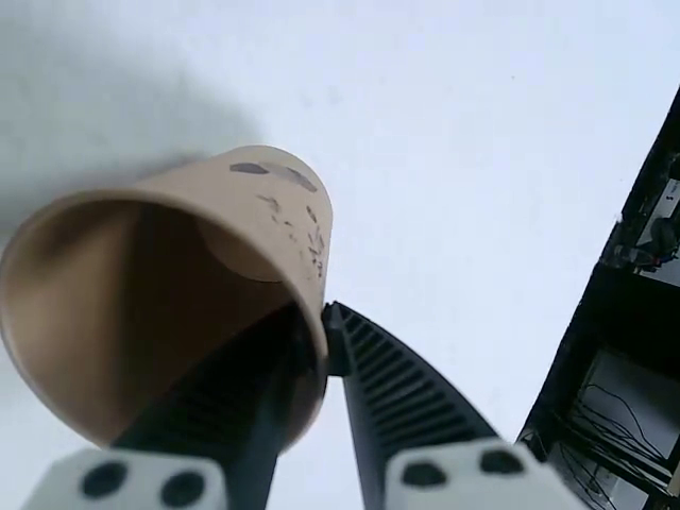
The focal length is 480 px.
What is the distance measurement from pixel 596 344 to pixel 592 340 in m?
0.021

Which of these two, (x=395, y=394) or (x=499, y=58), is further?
(x=499, y=58)

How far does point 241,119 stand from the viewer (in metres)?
0.182

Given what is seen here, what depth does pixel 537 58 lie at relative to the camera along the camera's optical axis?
0.283m

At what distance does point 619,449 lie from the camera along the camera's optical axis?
1581 millimetres

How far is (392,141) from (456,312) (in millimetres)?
121

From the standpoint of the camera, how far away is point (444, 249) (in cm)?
27.3

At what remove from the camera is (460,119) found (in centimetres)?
25.6

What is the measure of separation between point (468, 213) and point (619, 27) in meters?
0.182

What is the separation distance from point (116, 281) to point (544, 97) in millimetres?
267

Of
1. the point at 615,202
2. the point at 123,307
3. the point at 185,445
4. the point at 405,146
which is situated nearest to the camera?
the point at 185,445

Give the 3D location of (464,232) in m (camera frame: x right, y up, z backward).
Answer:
(0.076, 0.009, -0.281)

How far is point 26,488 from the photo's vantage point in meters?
0.166

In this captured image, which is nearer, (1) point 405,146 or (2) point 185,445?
(2) point 185,445

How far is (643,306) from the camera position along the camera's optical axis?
5.501 ft

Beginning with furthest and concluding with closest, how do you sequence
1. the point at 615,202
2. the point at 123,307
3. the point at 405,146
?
the point at 615,202, the point at 405,146, the point at 123,307

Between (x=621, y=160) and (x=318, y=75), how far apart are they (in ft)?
0.961

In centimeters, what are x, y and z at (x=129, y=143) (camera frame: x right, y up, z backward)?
(-6.8, 3.5, -16.1)

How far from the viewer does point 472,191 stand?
27.6 centimetres

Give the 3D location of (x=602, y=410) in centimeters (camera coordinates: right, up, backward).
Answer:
(96.2, -58.1, -173.2)

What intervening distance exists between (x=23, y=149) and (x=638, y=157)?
16.71 inches

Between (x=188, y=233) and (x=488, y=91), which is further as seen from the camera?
(x=488, y=91)

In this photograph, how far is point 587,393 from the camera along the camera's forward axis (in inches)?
70.33
